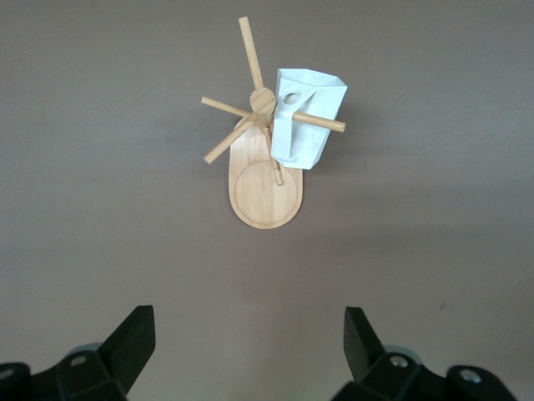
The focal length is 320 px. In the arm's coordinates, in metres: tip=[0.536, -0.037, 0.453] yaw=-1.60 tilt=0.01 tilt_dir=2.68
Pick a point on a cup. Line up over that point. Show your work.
Cup: pixel (308, 125)
Where the gripper would land: (265, 213)
Offset right in the image ≈ 0.055 m
Offset up in the image ≈ 0.128 m
Image right, in the arm's axes = (cos(yaw), sin(yaw)) = (cos(-1.60), sin(-1.60)) = (-0.029, -1.000)
Image up, in the arm's axes = (-sin(yaw), cos(yaw)) = (1.000, -0.029)
Move = offset right × image right + offset up × image up = 0.055 × (-0.029, -1.000) + 0.128 × (1.000, -0.029) = (0.126, -0.059) m
Goal = tip + move = (0.536, -0.037) + (0.126, -0.059) = (0.662, -0.096) m
Length of the move = √(0.126² + (-0.059)²) = 0.139 m
Lined up to begin with (within 0.02 m)? 0.139 ≥ 0.02, so no
